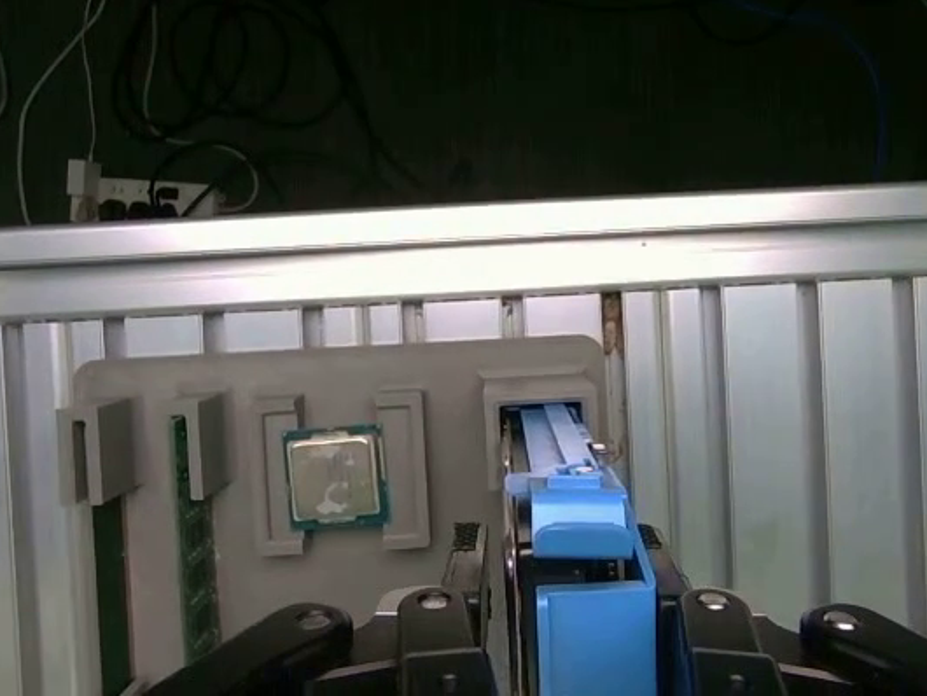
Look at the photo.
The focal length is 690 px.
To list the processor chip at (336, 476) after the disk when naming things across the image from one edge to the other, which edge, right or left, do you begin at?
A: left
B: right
B

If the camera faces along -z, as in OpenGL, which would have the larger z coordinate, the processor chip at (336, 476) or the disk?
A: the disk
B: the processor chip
A

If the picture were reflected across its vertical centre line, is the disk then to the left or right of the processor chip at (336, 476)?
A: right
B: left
B

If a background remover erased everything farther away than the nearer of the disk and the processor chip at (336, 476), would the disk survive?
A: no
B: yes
B

